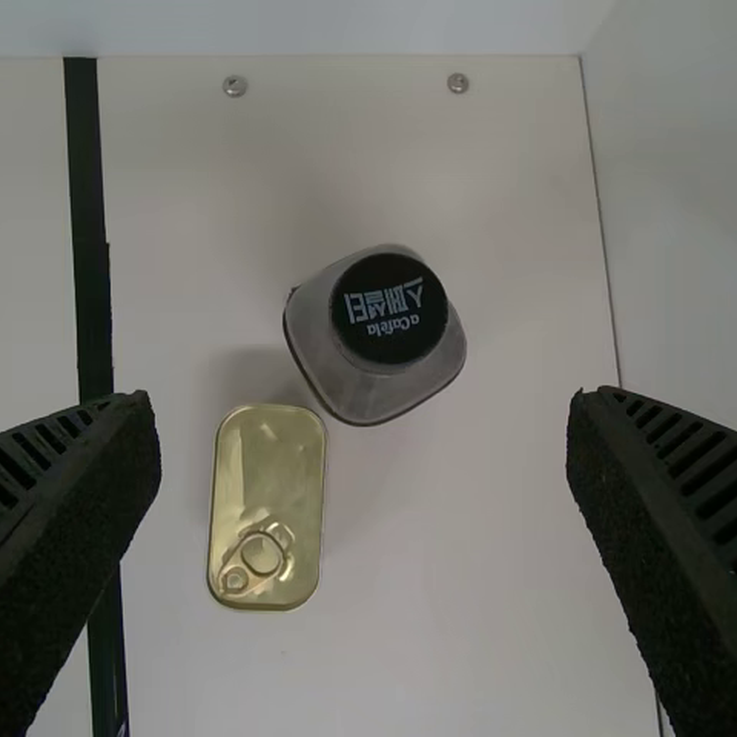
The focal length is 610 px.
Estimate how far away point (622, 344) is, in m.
0.38
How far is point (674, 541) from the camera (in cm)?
7.4
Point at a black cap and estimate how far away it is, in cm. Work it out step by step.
Location: (390, 307)
Endpoints: (330, 309), (447, 309)
Size in pixels = 447 - 330 = 117 px
True size ~ 3.8 cm
Distance from the camera = focal length * true size / size in pixels = 610 * 3.8 / 117 = 19.8 cm
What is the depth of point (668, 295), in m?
0.33
